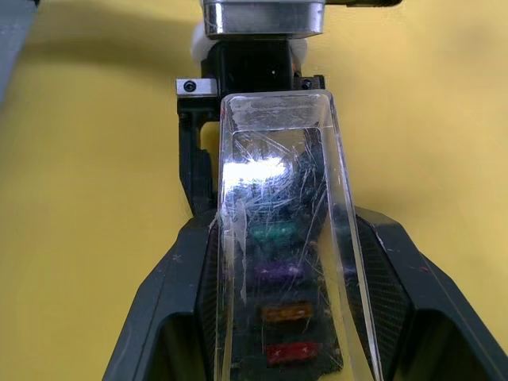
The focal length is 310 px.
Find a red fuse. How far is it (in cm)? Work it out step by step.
Pixel: (281, 353)
Edges: (267, 356), (317, 350)
Apparent size = √((317 − 267)² + (356 − 350)²) = 50 px
Real size ≈ 1.4 cm
Depth = focal length × real size ÷ apparent size = 310 × 1.4 ÷ 50 = 8.7 cm
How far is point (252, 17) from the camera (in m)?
0.11
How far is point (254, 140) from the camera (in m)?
0.11
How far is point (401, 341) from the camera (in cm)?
6.2
